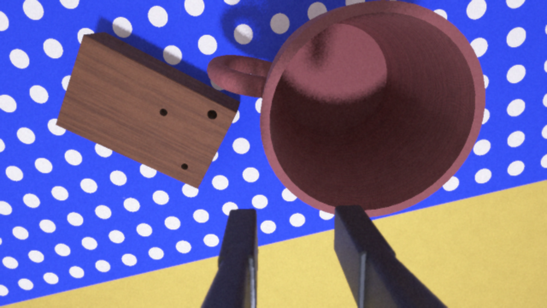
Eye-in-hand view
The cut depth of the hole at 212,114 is 0.012 m.
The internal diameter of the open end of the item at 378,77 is 0.087 m.
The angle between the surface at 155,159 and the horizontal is 0 degrees.
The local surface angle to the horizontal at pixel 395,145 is 86 degrees.
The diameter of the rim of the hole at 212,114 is 0.006 m.
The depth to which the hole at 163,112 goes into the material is 0.007 m.
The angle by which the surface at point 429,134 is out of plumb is 3 degrees.
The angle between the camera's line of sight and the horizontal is 67 degrees.
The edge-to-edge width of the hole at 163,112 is 0.005 m.
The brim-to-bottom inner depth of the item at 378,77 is 0.095 m.
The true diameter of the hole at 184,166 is 0.005 m.
